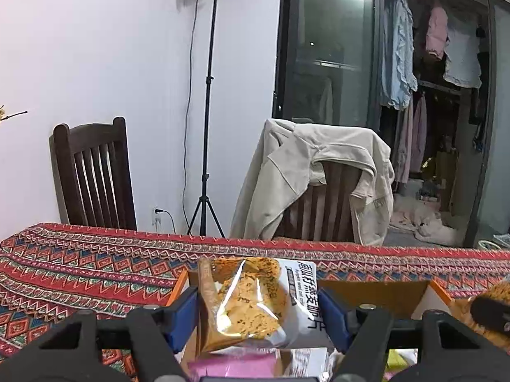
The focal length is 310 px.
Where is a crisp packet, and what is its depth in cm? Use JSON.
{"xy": [262, 303], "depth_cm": 13.7}
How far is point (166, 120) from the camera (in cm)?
143.8
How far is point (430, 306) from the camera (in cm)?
34.9
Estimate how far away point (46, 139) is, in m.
0.62
